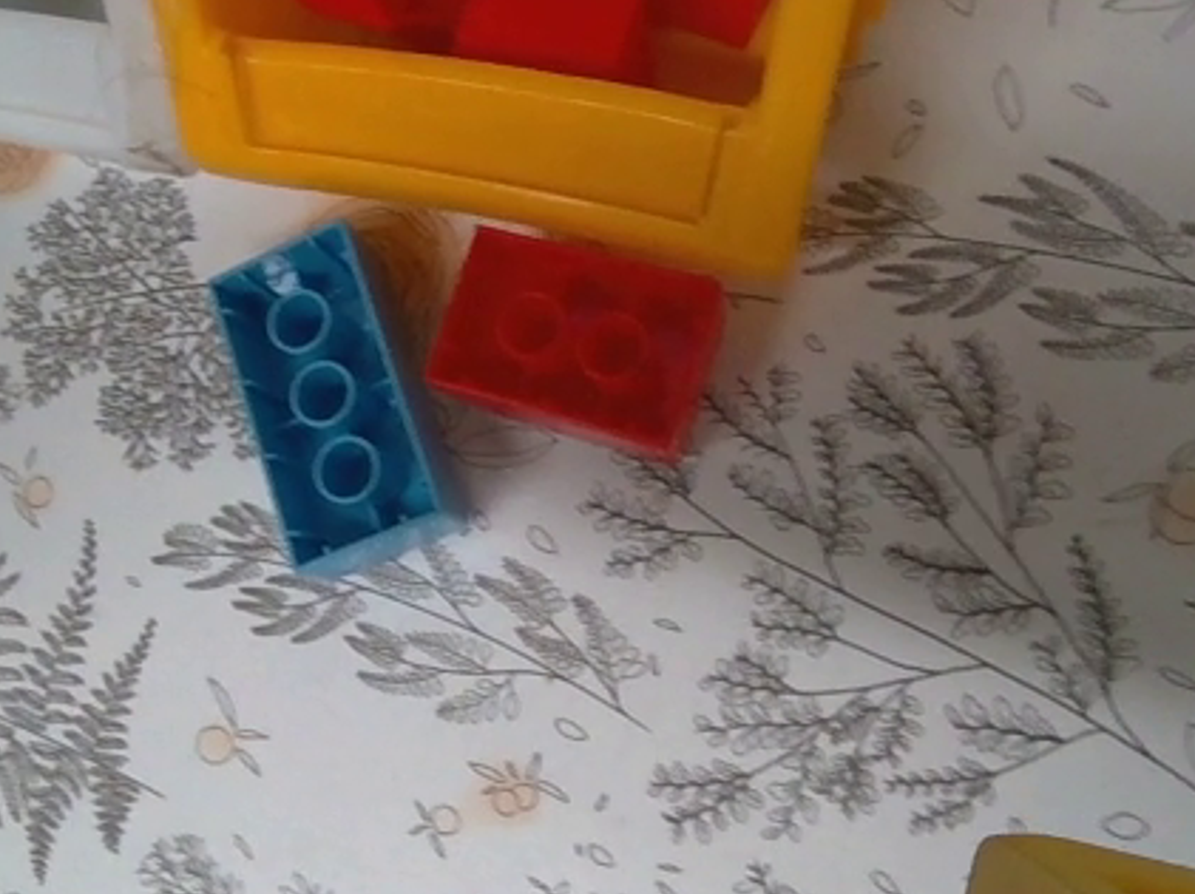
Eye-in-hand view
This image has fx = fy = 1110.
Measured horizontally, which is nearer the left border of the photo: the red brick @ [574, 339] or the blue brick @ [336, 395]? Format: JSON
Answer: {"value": "the blue brick"}
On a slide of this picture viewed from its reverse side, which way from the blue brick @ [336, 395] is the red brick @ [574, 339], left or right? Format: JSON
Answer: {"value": "left"}
